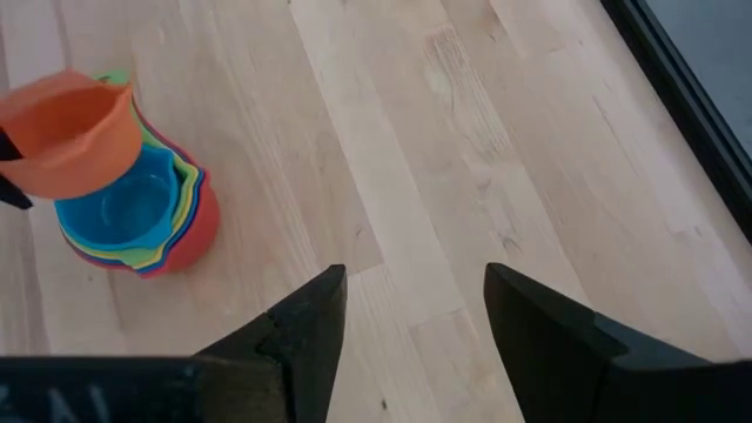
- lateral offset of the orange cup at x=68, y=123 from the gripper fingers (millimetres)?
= 150 to the left
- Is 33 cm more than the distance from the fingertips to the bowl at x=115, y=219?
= Yes
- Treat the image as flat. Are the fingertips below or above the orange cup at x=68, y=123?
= Below
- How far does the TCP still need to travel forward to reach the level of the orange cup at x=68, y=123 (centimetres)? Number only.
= 7.8
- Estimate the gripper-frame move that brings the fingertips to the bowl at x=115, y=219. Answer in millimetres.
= 172 to the left / 29 down / 121 forward
